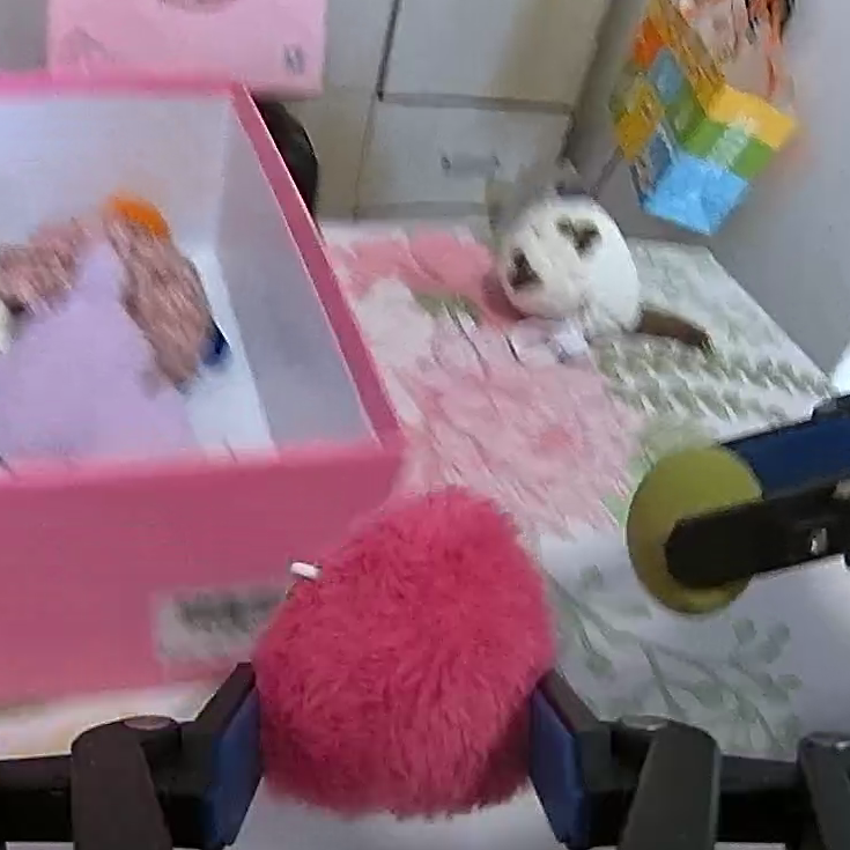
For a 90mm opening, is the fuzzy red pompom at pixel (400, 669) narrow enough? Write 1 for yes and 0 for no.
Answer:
1
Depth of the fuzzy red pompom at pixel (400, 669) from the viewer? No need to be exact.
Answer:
It's about 0.13m away.
